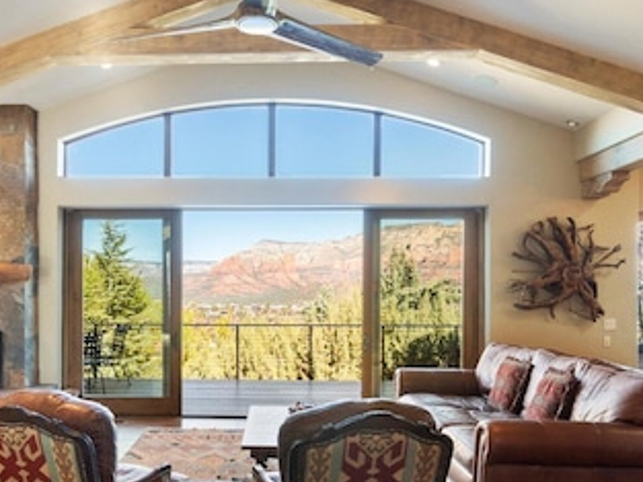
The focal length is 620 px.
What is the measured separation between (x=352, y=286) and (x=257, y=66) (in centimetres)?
325

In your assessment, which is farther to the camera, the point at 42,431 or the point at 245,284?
the point at 245,284

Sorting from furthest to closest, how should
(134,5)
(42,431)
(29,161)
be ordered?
(29,161), (134,5), (42,431)

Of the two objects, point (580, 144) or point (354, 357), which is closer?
point (580, 144)

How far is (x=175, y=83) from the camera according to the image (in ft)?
23.2

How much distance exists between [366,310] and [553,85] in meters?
2.98

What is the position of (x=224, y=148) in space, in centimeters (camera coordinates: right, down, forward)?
(-111, -102, 712)

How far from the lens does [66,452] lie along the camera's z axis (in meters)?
2.44

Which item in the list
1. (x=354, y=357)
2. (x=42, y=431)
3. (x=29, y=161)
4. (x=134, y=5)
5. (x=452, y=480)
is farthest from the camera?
(x=354, y=357)

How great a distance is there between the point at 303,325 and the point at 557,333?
11.1 feet

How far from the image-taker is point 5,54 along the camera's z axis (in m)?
5.37

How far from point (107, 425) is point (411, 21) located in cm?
407

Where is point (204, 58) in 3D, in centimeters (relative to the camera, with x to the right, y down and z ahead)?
(-108, -163, 577)

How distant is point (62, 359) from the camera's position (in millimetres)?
6840

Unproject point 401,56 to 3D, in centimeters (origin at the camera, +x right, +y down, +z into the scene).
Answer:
(67, -158, 571)

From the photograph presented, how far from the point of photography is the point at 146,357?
7.04 m

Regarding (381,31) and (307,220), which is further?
(307,220)

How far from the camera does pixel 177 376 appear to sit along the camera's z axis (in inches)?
277

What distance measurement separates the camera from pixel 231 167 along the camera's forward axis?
7058 mm

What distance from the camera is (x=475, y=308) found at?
24.0ft

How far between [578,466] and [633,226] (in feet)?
14.5

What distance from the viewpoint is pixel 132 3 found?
208 inches

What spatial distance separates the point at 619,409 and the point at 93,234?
18.5 ft
